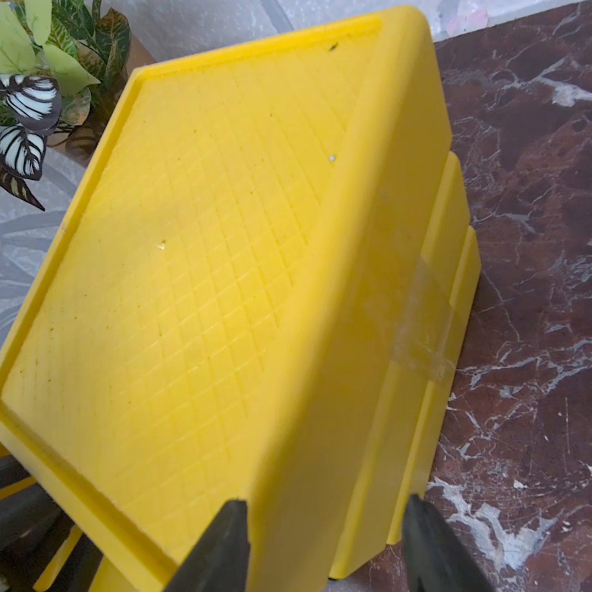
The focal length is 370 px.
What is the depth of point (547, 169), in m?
0.320
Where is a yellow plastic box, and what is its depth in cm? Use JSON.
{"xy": [232, 348], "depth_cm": 12.8}
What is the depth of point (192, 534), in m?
0.112
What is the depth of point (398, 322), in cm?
16.1
